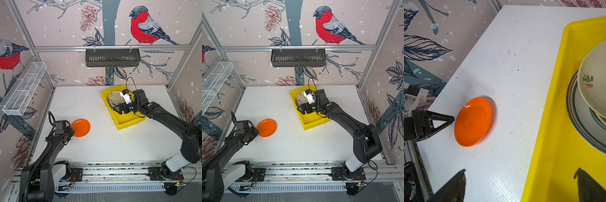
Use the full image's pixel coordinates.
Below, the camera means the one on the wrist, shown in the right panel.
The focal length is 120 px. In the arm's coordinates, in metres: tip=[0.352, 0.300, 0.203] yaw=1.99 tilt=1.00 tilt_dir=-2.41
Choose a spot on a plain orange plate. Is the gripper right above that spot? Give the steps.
Plain orange plate: pixel (472, 122)
Going straight down, the gripper lands at: (560, 173)
Gap right in the picture ≈ -0.264 m
Gap up in the picture ≈ 0.143 m
Picture right, in the arm's axes = (cos(yaw), sin(yaw)) = (cos(1.99), sin(1.99)) = (-0.407, 0.913)
Picture up, in the arm's axes = (-sin(yaw), cos(yaw)) = (-0.913, -0.407)
Move = gap right × picture right + gap up × picture up = -0.264 × (-0.407, 0.913) + 0.143 × (-0.913, -0.407) = (-0.023, -0.299) m
Goal = tip + move = (0.352, 0.300) + (-0.023, -0.299) = (0.329, 0.001) m
Distance to move = √((-0.023)² + (-0.299)²) = 0.300 m
Lined up (within 0.02 m)? 0.300 ≥ 0.02, so no
